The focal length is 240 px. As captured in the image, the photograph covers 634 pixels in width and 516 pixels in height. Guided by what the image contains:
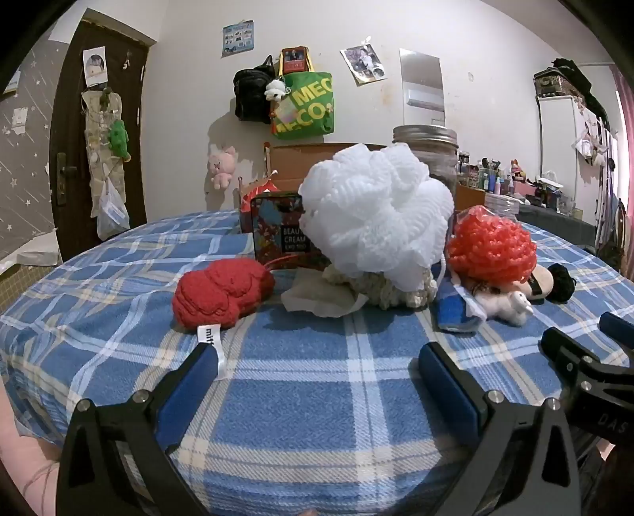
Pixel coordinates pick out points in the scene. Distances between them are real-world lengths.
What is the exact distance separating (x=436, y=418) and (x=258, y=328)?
0.104m

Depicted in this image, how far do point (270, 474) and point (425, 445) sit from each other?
2.18 inches

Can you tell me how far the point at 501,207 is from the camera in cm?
18.0

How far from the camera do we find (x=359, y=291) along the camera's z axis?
0.154 m

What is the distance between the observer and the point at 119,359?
9.8cm

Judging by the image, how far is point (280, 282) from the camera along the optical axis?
0.182 m

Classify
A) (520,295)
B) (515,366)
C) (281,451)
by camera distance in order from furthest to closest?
1. (520,295)
2. (515,366)
3. (281,451)

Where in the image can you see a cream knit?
(396, 288)

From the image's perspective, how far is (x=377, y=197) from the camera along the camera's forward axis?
108mm

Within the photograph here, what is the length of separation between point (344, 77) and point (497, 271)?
1506 millimetres

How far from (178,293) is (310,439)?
0.339 feet

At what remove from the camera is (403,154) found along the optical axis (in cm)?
12.1

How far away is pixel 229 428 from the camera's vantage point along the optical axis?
0.076 m

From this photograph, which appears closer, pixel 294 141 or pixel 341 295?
pixel 341 295

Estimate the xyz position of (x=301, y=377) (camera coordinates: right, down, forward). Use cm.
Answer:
(-0.7, 4.6, 10.3)

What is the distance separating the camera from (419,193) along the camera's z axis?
11.5 centimetres

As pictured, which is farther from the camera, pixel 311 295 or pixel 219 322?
pixel 311 295

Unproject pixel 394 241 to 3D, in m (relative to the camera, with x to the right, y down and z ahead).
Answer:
(0.036, -0.016, 0.109)
